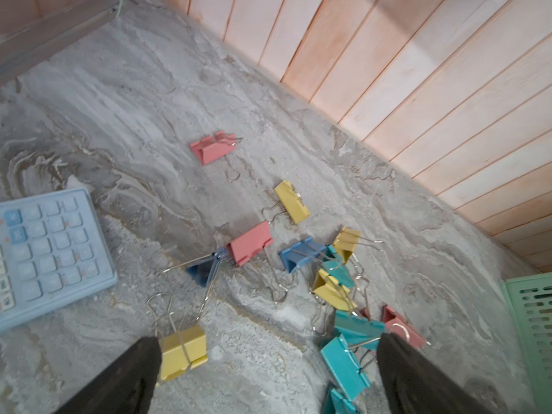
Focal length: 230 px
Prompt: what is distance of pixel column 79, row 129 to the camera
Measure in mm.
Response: Estimated at 213 millimetres.

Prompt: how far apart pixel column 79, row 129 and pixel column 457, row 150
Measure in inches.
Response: I get 23.0 inches.

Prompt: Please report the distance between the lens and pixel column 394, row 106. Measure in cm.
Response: About 42.4 centimetres from the camera.

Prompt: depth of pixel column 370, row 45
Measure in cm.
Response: I'd say 37.1 centimetres.

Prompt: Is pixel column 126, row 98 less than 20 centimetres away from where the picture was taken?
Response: nope

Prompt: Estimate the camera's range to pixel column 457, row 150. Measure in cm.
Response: The camera is 45.6 centimetres from pixel column 457, row 150.

